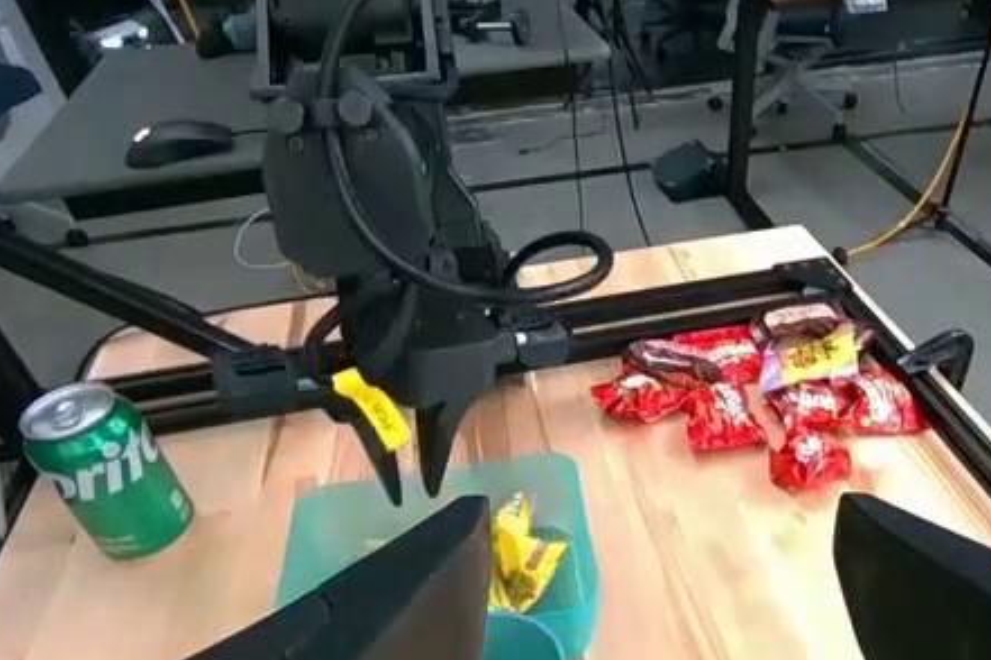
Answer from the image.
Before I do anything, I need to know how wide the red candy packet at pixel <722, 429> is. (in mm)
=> about 49 millimetres
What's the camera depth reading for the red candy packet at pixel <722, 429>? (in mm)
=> about 585 millimetres
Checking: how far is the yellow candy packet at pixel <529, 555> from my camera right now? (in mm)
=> about 458 millimetres
